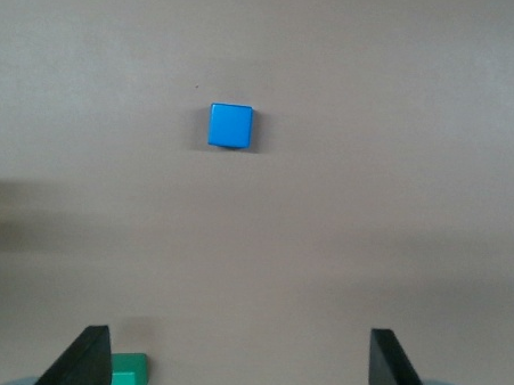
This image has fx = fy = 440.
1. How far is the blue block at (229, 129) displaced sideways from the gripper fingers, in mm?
Left: 39 mm
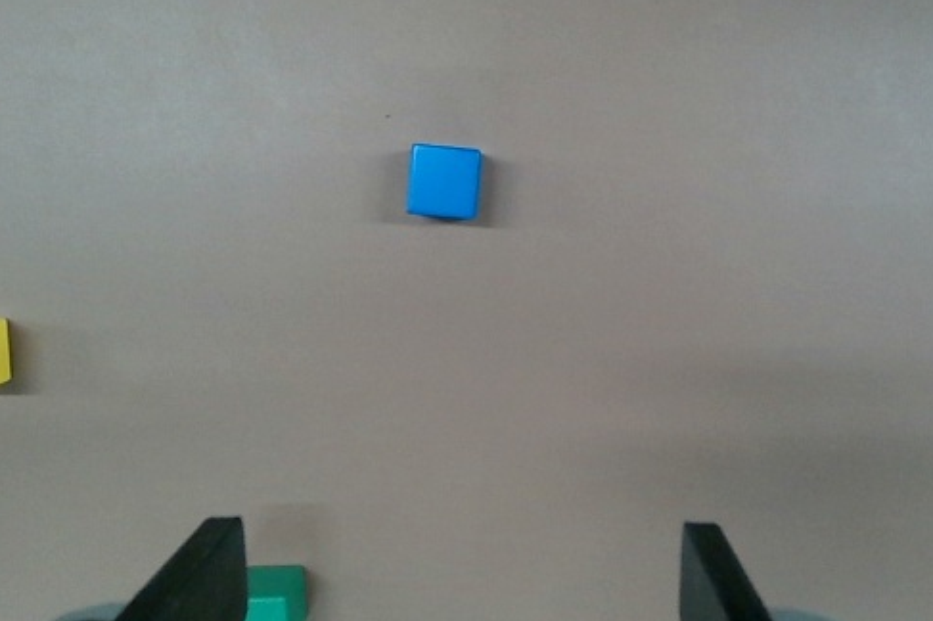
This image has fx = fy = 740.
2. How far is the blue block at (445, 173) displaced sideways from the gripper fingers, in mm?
Left: 39 mm
